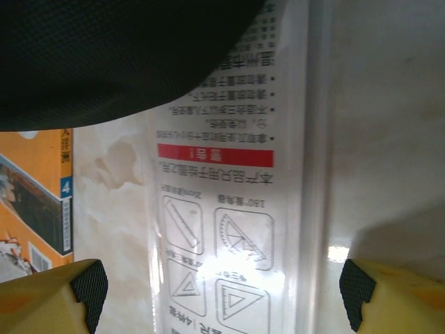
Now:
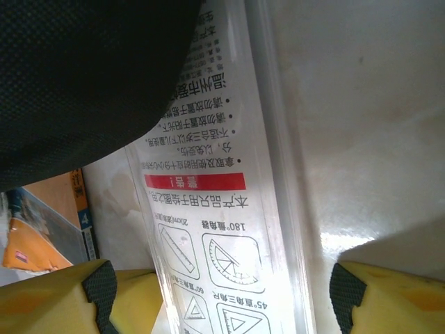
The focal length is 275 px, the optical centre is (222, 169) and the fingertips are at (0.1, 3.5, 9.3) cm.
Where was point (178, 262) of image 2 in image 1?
[180, 237]
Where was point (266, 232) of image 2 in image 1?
[285, 211]
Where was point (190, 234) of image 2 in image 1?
[201, 208]
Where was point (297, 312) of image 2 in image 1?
[299, 292]
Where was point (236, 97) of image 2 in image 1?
[282, 77]
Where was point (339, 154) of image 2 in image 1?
[369, 144]
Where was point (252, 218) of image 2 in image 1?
[274, 195]
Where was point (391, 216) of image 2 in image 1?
[405, 203]
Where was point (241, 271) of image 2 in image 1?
[251, 248]
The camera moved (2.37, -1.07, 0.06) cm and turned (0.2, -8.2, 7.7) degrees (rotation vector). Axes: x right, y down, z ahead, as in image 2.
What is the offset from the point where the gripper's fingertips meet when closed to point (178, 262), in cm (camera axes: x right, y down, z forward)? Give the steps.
Match in image 1: (180, 237)
Lens distortion: small
Without the rotation = (180, 237) rotated by (-0.2, 8.2, -7.7) degrees = (229, 240)
Parallax in x = 229 − 178 = 51 px
Pixels from centre = 229 − 222 = 7 px
Depth = (focal length × move right − pixels from centre × move ahead) / parallax = (275 × 2.37 − 7 × 0.06) / 51 = (651.75 − 0.42) / 51 = 651.33 / 51 = 12.8 cm
Right of the camera = (x − centre x) × depth / focal length = (178 − 222) × 12.8 / 275 = -2.0 cm
Down from the camera = (y − centre y) × depth / focal length = (262 − 169) × 12.8 / 275 = 4.3 cm
From the fingertips = (right, down, depth) − fingertips = (-2.0, 4.3, 12.8) − (0.1, 3.5, 9.3) = (-2.1, 0.8, 3.5) cm
Would closing now pinch that exact spot? no
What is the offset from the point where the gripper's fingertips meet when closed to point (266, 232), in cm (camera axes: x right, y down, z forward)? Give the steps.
Match in image 1: (285, 211)
Lens distortion: small
Without the rotation = (285, 211) rotated by (-0.2, 8.2, -7.7) degrees = (334, 202)
Parallax in x = 334 − 266 = 68 px
Pixels from centre = 334 − 222 = 112 px
Depth = (focal length × move right − pixels from centre × move ahead) / parallax = (275 × 2.37 − 112 × 0.06) / 68 = (651.75 − 6.72) / 68 = 645.03 / 68 = 9.5 cm
Right of the camera = (x − centre x) × depth / focal length = (266 − 222) × 9.5 / 275 = 1.5 cm
Down from the camera = (y − centre y) × depth / focal length = (232 − 169) × 9.5 / 275 = 2.2 cm
From the fingertips = (right, down, depth) − fingertips = (1.5, 2.2, 9.5) − (0.1, 3.5, 9.3) = (1.4, -1.3, 0.2) cm
Would closing now pinch that exact spot? maybe
